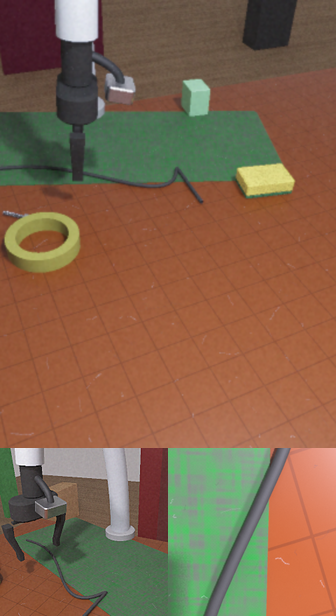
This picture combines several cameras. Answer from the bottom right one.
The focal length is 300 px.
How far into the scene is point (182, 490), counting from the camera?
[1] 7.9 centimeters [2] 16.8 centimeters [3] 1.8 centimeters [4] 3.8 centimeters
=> [2] 16.8 centimeters
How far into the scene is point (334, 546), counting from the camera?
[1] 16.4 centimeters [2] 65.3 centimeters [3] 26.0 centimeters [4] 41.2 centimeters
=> [1] 16.4 centimeters
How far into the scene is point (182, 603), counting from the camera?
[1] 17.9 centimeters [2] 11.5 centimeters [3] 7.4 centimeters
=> [1] 17.9 centimeters
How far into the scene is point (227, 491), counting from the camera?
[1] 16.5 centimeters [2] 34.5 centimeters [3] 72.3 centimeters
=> [1] 16.5 centimeters
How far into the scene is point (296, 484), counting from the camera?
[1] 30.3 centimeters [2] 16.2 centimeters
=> [2] 16.2 centimeters
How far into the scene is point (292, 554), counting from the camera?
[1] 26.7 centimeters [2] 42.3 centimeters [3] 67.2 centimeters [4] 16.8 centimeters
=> [4] 16.8 centimeters
